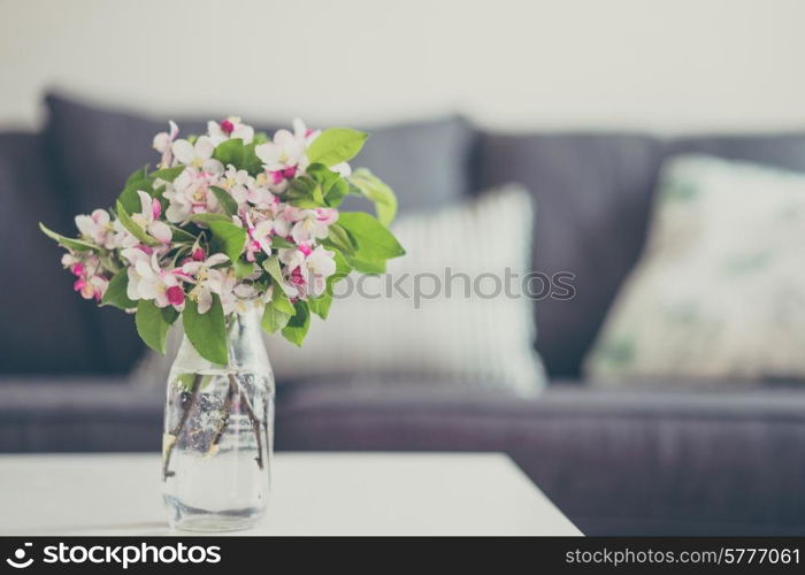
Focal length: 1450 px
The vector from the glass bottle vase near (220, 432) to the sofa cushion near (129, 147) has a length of 1.1 m.
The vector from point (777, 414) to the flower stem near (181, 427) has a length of 0.8 m.
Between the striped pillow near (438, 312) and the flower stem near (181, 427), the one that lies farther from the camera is the striped pillow.
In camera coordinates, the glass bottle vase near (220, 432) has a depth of 1.2 m.
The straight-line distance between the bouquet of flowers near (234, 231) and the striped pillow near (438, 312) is 0.8 m.
